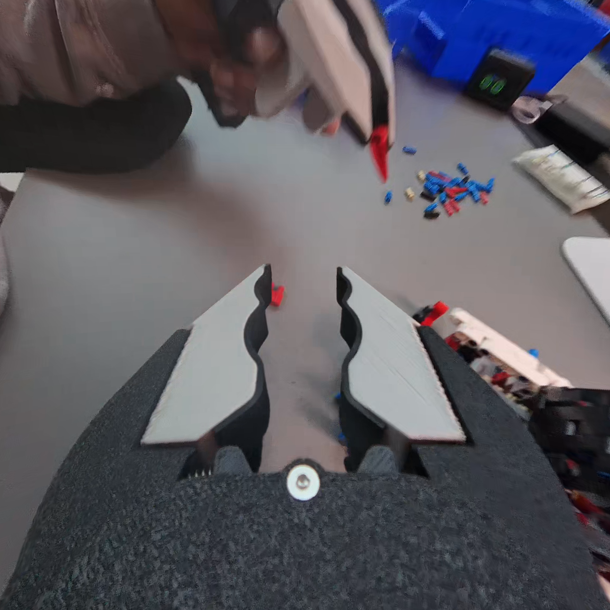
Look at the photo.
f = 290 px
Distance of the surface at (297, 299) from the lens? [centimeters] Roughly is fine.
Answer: 21 cm
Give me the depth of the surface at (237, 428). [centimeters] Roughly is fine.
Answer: 7 cm
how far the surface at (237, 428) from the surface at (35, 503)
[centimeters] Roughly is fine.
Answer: 14 cm
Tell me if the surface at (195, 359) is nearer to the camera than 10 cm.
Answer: yep
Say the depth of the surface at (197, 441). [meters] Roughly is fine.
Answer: 0.06 m
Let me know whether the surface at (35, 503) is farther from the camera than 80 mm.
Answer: yep
